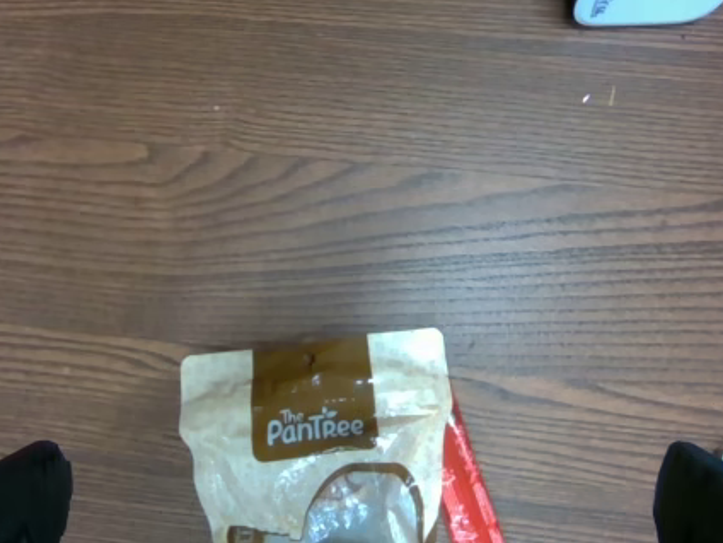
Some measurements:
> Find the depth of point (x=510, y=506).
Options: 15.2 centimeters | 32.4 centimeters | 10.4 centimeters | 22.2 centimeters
32.4 centimeters
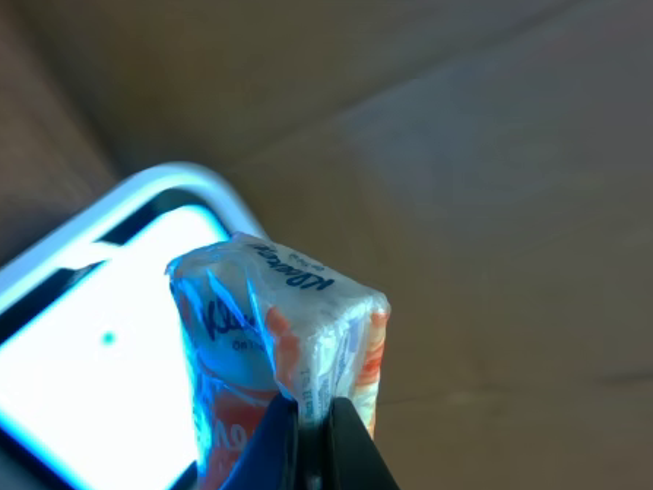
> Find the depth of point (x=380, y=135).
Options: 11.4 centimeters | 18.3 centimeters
18.3 centimeters
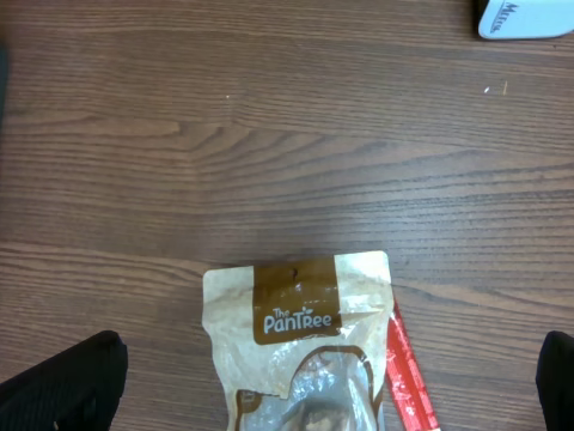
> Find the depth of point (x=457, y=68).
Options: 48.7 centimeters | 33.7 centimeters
33.7 centimeters
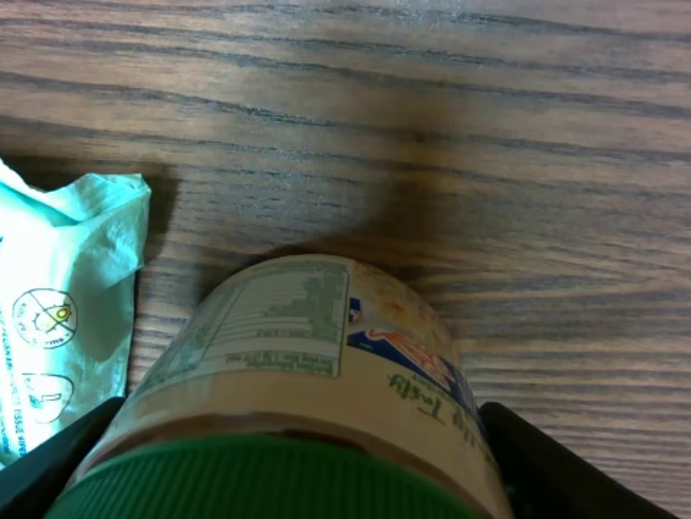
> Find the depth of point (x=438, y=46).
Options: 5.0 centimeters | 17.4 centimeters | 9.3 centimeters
9.3 centimeters
